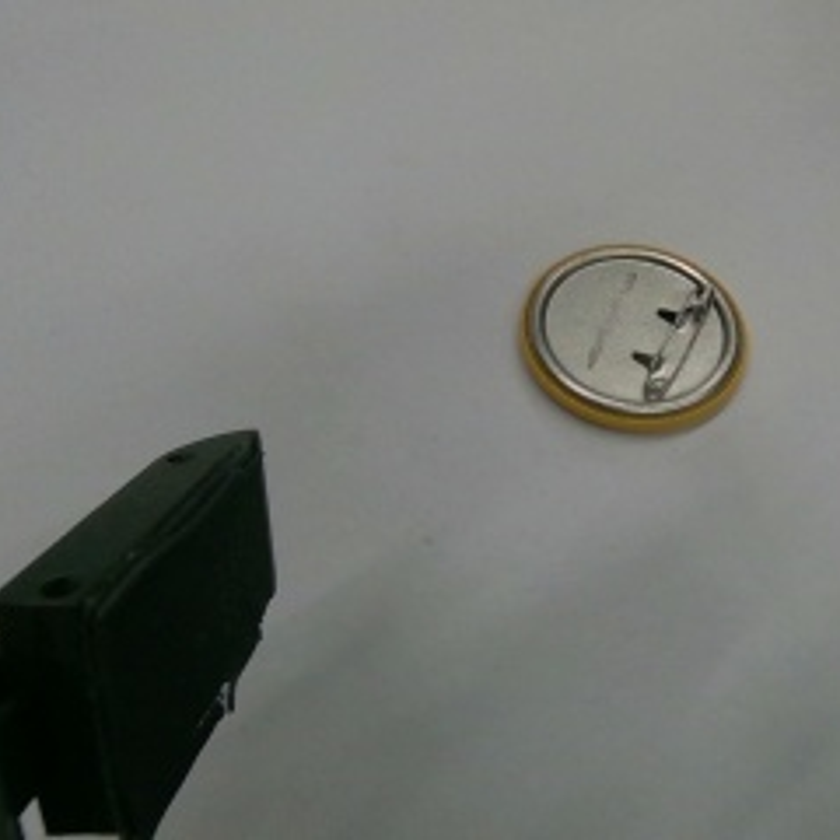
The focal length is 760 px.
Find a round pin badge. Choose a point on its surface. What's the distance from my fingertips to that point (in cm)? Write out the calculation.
Where the fingertips would meet: pixel (572, 470), depth ≈ 11.4 cm
Round pin badge: pixel (635, 341), depth ≈ 14.8 cm
Ahead = object depth − fingertip depth = 14.8 − 11.4 = 3.4 cm
Right of the fingertips ≈ 1.5 cm
Down from the fingertips ≈ -2.3 cm
Straight-line distance = √(ahead² + right² + down²) = √(3.4² + 1.5² + (-2.3)²) = 4.4 cm
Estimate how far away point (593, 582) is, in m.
0.126
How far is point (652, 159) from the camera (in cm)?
18.0
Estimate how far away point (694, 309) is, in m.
0.152
